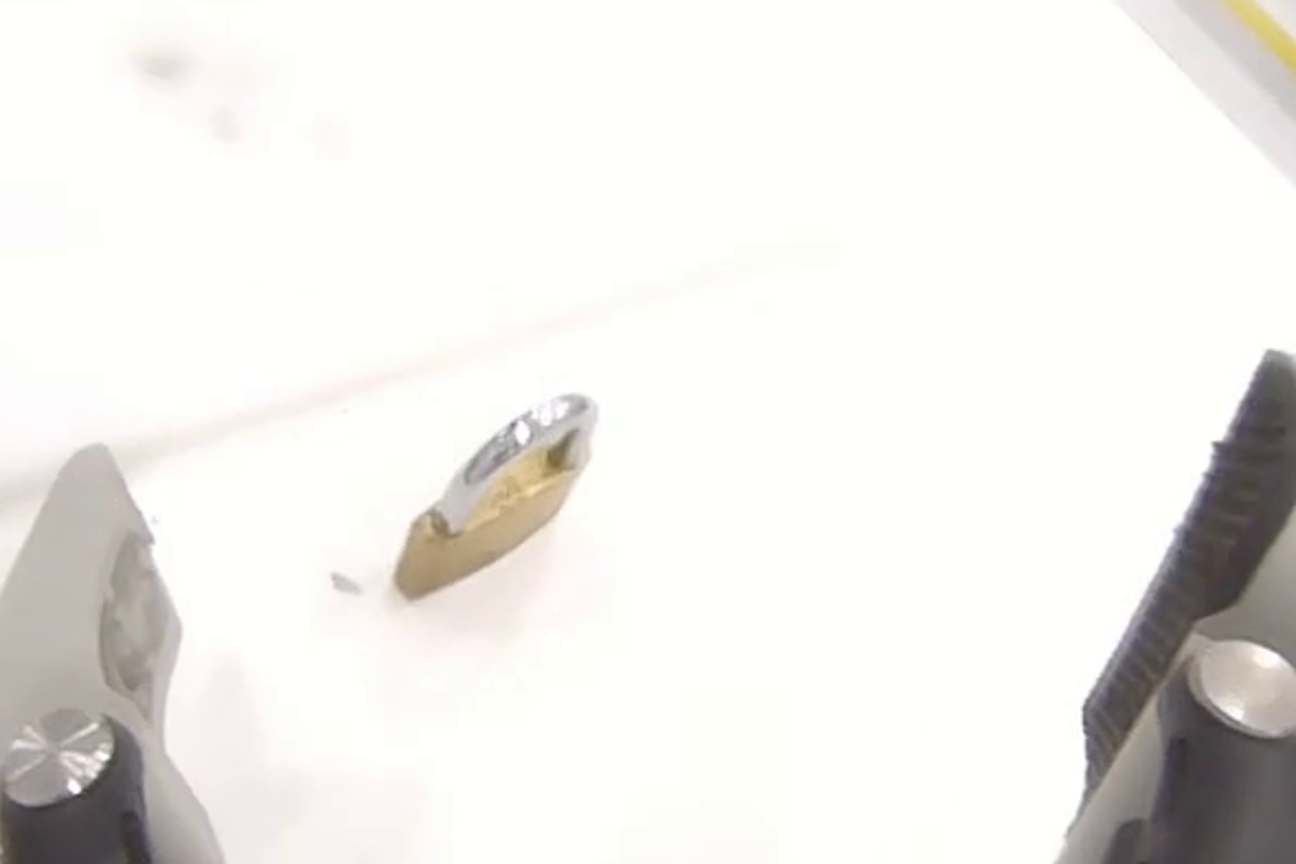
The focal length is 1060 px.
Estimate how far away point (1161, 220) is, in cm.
41.8
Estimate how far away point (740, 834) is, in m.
0.24
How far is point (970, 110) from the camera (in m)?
0.41
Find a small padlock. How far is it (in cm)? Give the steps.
Position in the image: (529, 468)
Edge pixels: (405, 592), (594, 403)
Size in the image = sqrt((594 - 405)**2 + (592 - 403)**2) = 267 px
Actual size ~ 6.0 cm
Distance = focal length * actual size / size in the image = 1060 * 6.0 / 267 = 23.8 cm
